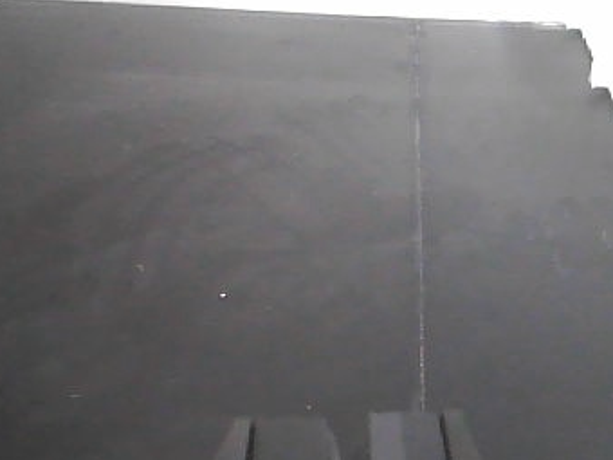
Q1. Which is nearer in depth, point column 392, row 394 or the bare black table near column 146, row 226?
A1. Point column 392, row 394

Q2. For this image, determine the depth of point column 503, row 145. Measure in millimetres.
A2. About 555 millimetres

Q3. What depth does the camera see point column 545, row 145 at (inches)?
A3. About 21.9 inches

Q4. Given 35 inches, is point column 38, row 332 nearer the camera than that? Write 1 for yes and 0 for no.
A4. 1

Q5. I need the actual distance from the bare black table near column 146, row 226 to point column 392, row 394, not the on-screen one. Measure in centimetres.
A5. About 17.5 centimetres

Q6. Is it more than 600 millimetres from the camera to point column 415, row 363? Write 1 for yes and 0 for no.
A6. 0

